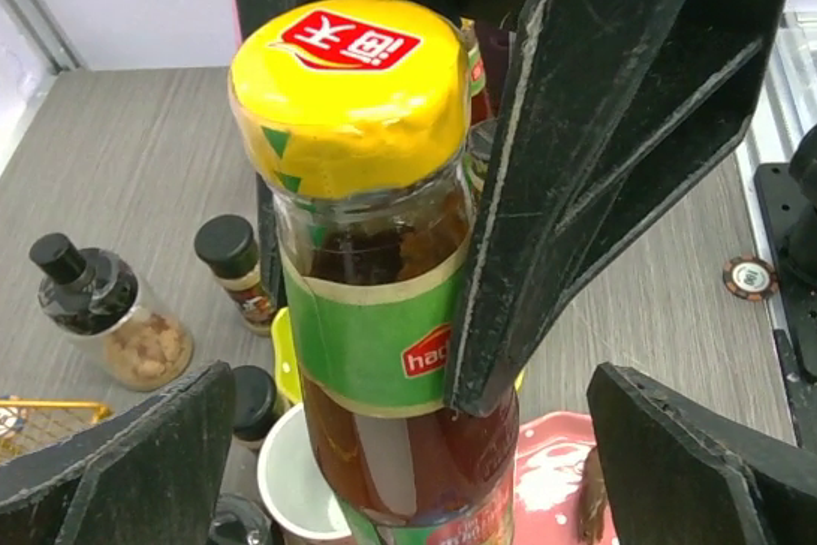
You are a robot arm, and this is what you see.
Q1. Estimate the left/right move needed to align the gripper with the small sauce bottle seen at (x=226, y=244). In metres, please. Use signs: + is right.
A1. -0.135

Q2. The small sauce bottle seen at (x=226, y=244): how far in front of the fingers, along the direction the hand points? In metres, please.
A2. 0.224

